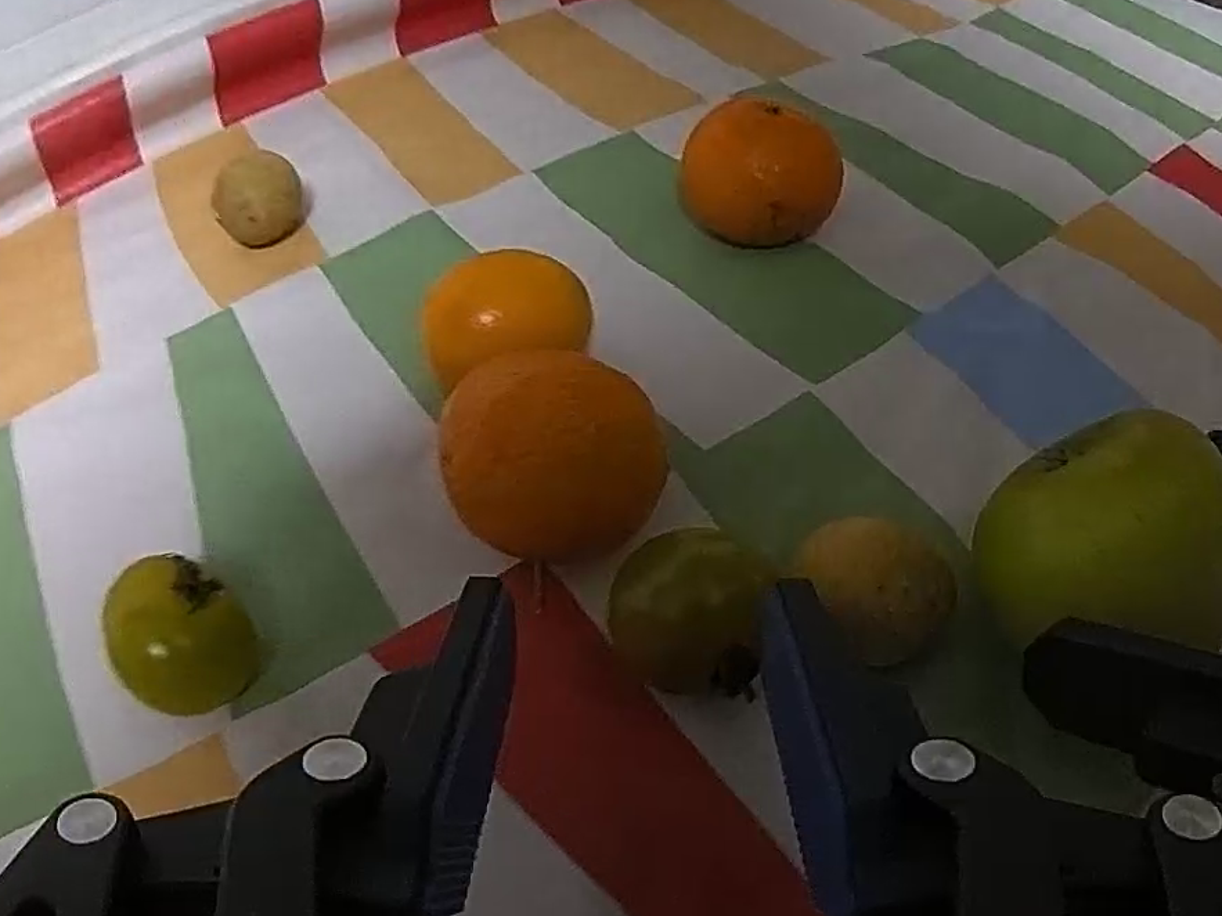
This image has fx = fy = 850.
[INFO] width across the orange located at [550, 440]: 3.8 cm
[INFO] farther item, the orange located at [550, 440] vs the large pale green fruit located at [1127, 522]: The orange
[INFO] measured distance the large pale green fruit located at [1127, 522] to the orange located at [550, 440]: 9.1 cm
